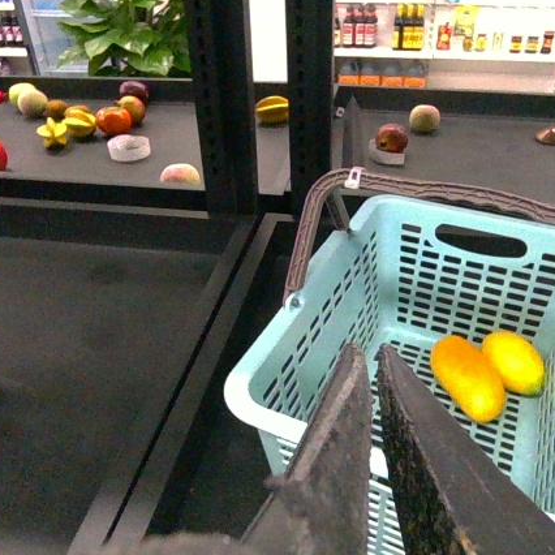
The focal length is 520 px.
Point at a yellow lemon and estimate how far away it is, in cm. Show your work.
Location: (513, 362)
Endpoints: (498, 331), (537, 394)
Apparent span = √((537 − 498)² + (394 − 331)²) = 74 px
Actual span ≈ 8.3 cm
Depth = focal length × actual span ÷ apparent span = 520 × 8.3 ÷ 74 = 58.3 cm
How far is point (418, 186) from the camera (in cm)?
42.6
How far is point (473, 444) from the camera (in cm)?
6.7
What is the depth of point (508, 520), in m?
0.058
